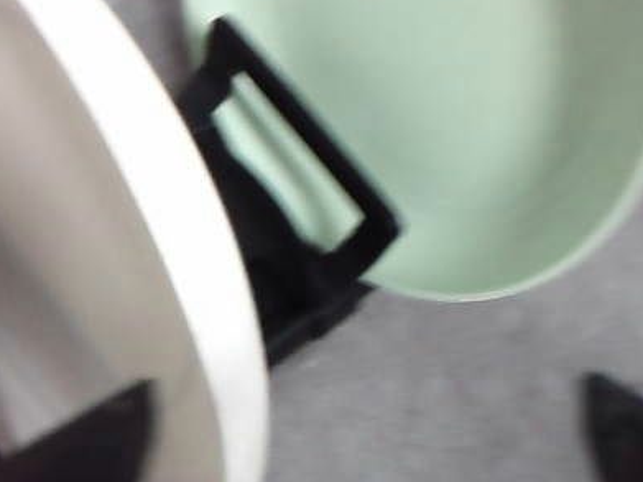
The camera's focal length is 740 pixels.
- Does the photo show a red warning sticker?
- no
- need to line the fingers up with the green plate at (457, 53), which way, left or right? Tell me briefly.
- I'm going with right.
